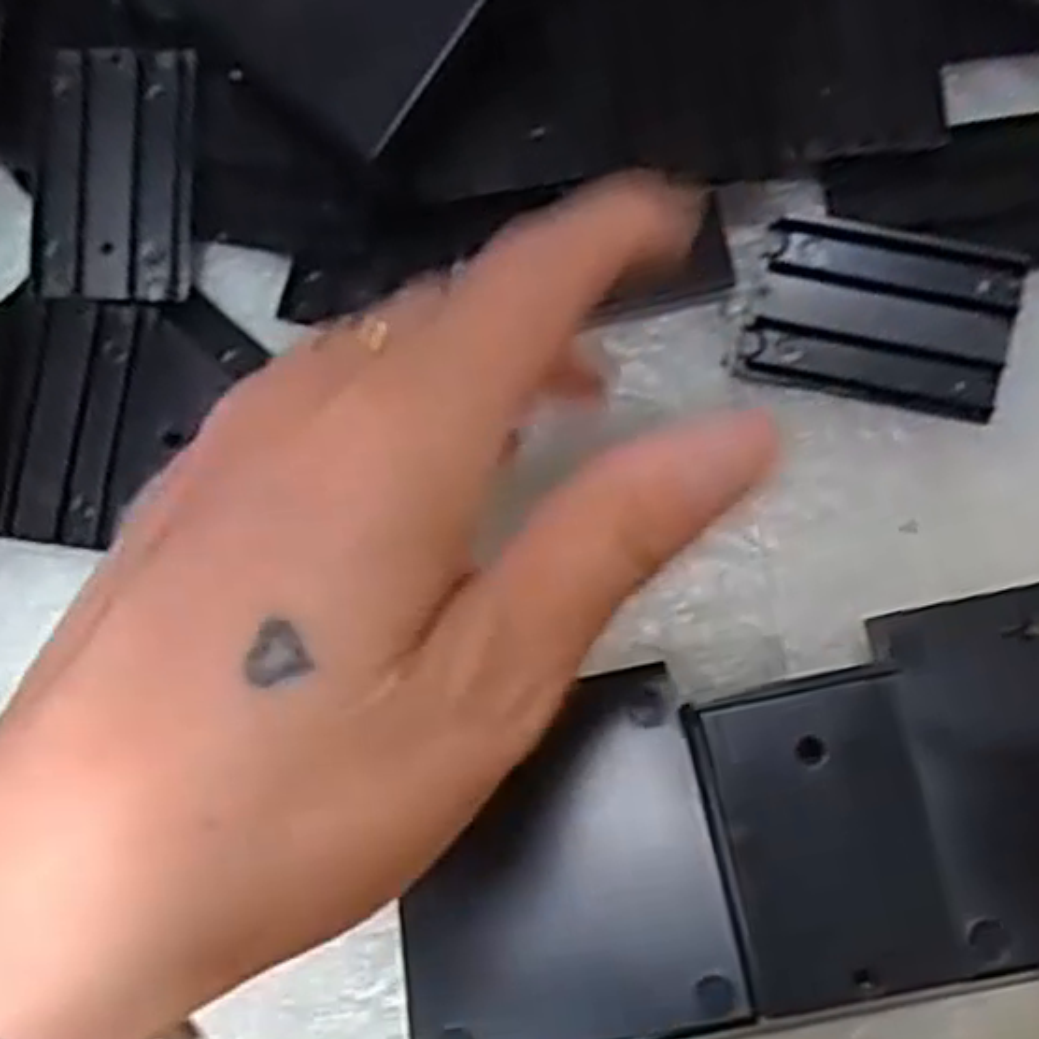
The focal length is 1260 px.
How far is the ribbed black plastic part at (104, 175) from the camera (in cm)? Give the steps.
Endpoints: (115, 47), (110, 302)
Physical span ≈ 5.6 cm
Span in the image = √((115 - 110)² + (302 - 47)²) = 255 px
Distance from the camera = focal length × physical span / span in the image = 1260 × 5.6 / 255 = 27.7 cm
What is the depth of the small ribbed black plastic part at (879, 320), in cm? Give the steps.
Endpoints: (751, 290), (1011, 340)
Physical span ≈ 5.7 cm
Span in the image = √((1011 - 751)² + (340 - 290)²) = 265 px
Distance from the camera = focal length × physical span / span in the image = 1260 × 5.7 / 265 = 27.1 cm
